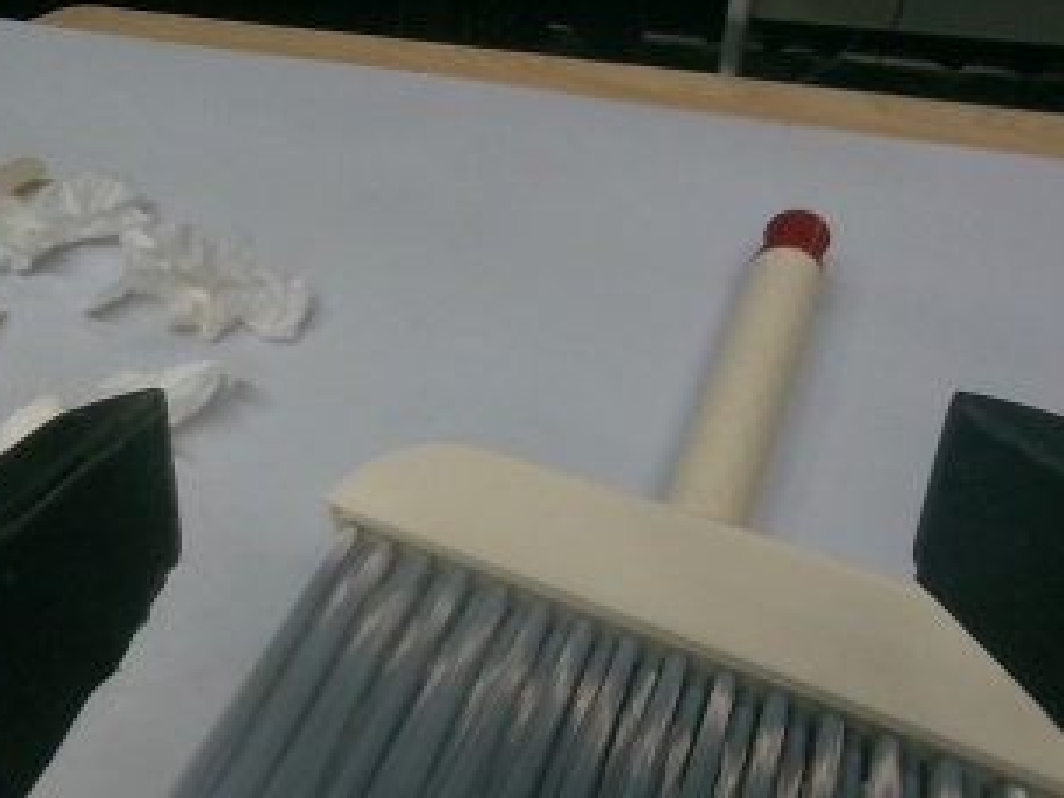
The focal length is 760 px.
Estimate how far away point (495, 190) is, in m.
0.324
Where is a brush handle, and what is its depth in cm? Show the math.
Pixel: (729, 439)
Edge pixels: (723, 354), (790, 376)
Span in pixels = sqrt((790 - 723)^2 + (376 - 354)^2) = 71 px
Physical span: about 2.0 cm
Depth = focal length * physical span / span in pixels = 760 * 2.0 / 71 = 21.4 cm
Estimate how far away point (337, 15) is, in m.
1.596
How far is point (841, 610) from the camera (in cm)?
16.5
